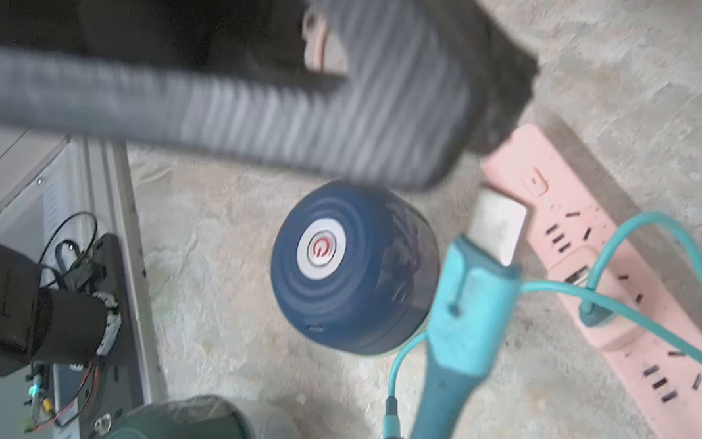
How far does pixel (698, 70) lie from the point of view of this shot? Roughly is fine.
About 25 centimetres.
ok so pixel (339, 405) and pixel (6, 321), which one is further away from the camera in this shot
Pixel (6, 321).
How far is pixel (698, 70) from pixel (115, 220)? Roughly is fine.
About 58 centimetres.
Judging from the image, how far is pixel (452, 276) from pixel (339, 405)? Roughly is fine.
About 29 centimetres.
